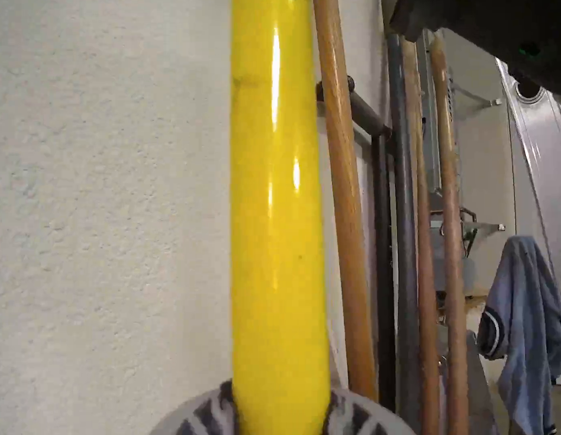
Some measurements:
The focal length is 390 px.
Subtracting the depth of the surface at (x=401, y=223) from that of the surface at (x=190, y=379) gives -14 inches.
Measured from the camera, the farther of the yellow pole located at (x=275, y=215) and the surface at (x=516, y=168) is the surface at (x=516, y=168).
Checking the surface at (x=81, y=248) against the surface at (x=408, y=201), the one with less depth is the surface at (x=81, y=248).
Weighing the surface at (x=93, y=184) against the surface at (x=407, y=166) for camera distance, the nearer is the surface at (x=93, y=184).
